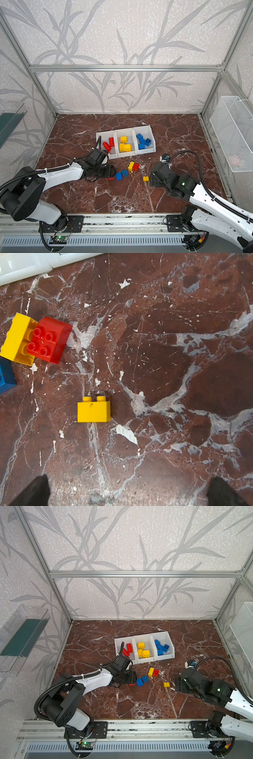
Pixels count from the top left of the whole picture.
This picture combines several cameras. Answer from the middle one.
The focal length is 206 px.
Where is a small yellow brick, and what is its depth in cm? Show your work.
Pixel: (93, 407)
Edge pixels: (77, 409), (110, 408)
Size in pixels = sqrt((110 - 77)^2 + (409 - 408)^2) = 33 px
Real size: about 3.4 cm
Depth = focal length * real size / size in pixels = 206 * 3.4 / 33 = 21.2 cm
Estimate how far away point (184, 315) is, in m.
0.221
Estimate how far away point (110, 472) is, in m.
0.215
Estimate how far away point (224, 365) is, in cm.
20.7
